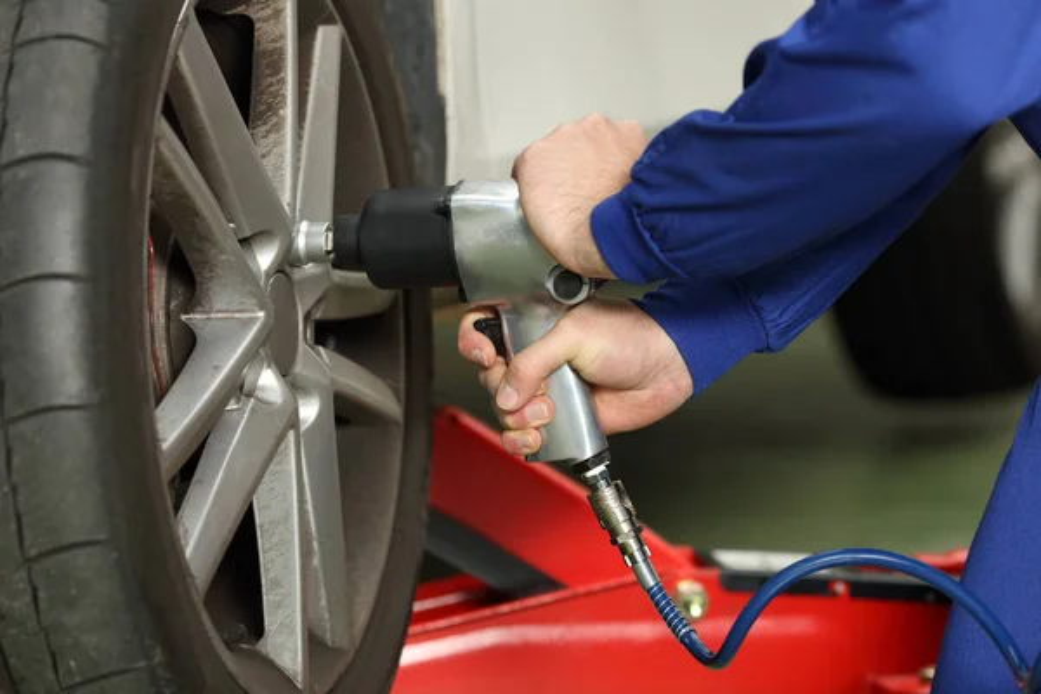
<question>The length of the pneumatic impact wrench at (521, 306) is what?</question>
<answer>10.2 inches</answer>
